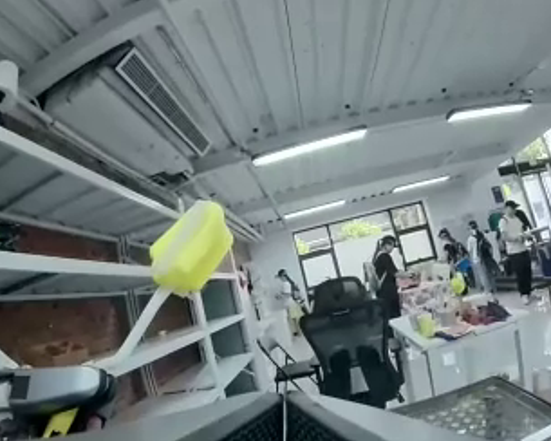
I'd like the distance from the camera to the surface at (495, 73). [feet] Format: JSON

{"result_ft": 7.6}

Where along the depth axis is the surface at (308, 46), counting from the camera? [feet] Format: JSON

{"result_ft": 6.2}

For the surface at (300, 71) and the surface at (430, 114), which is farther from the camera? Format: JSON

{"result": "surface at (430, 114)"}

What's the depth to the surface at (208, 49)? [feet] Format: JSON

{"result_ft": 5.7}

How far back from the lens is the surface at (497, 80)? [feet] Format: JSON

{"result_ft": 8.1}

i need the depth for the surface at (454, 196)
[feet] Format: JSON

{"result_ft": 16.0}

